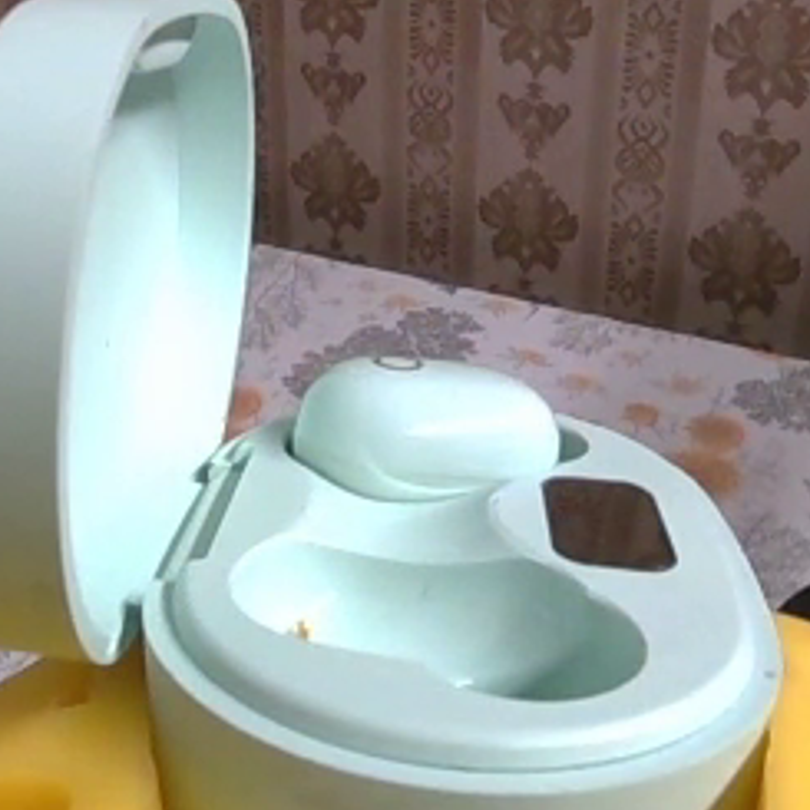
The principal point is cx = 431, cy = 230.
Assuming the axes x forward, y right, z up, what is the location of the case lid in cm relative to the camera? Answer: (9.8, -2.2, -0.2)
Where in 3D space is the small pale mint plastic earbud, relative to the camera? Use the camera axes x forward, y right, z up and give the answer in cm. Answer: (9.5, -0.2, -1.5)
